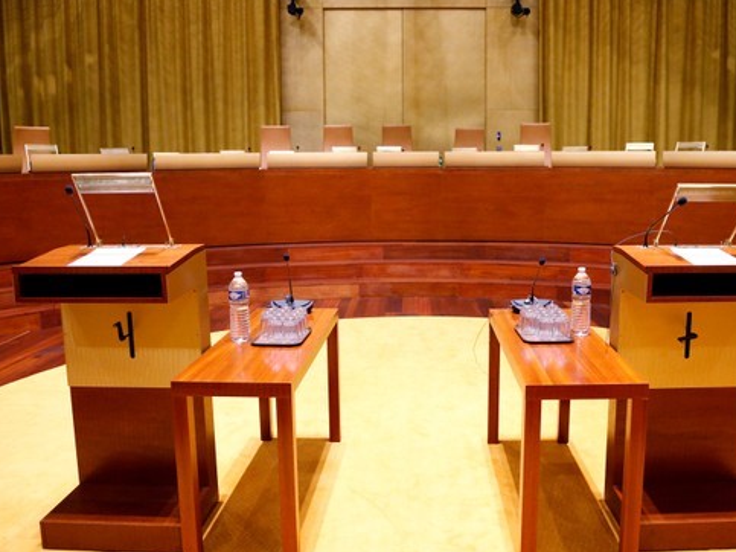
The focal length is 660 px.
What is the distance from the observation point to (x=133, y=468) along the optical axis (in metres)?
2.16

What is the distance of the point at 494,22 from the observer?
8.02 m

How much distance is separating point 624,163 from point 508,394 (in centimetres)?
253

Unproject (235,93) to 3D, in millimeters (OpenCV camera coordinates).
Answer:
(-1658, -2292, 8325)

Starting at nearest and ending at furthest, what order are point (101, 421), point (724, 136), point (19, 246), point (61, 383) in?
point (101, 421) < point (61, 383) < point (19, 246) < point (724, 136)

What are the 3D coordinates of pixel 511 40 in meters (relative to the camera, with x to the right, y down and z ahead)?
(1.79, -2.95, 8.03)

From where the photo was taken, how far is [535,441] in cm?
172

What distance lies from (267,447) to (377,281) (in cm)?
262

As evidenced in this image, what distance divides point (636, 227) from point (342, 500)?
3.54 m

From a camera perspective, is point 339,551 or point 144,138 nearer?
point 339,551

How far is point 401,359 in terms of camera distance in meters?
3.69

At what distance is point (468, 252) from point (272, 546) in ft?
11.8

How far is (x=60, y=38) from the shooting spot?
8.22 metres

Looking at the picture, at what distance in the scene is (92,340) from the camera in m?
2.07

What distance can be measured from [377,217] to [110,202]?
1.99 metres

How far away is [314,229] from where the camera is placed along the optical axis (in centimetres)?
534

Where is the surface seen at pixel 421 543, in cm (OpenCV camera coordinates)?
(16, 78, 193)

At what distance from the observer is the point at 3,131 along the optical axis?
8306 millimetres

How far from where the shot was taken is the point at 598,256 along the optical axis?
4.92 meters

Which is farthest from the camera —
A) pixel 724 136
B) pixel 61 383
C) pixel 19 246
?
pixel 724 136

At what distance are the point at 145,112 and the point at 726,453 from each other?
8.00 m

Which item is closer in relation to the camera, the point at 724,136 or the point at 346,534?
the point at 346,534

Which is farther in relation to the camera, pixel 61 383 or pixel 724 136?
pixel 724 136
